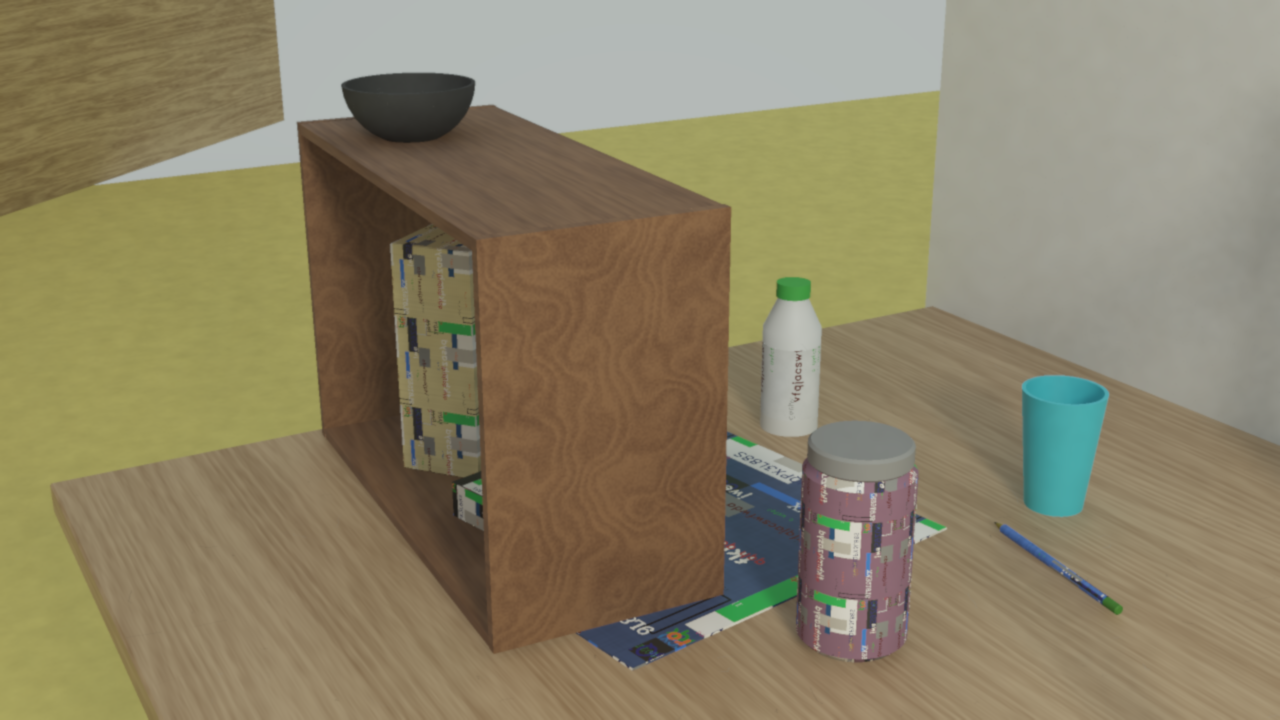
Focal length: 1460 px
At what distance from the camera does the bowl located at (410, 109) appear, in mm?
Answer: 1084 millimetres or so.
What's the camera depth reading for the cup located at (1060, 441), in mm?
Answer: Depth: 1112 millimetres.
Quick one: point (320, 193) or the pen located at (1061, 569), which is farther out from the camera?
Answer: Looks like point (320, 193).
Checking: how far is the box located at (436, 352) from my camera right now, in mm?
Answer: The box located at (436, 352) sits about 1156 millimetres away.
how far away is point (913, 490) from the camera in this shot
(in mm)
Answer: It's 912 millimetres away.
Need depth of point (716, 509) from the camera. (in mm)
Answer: Roughly 996 millimetres from the viewpoint.
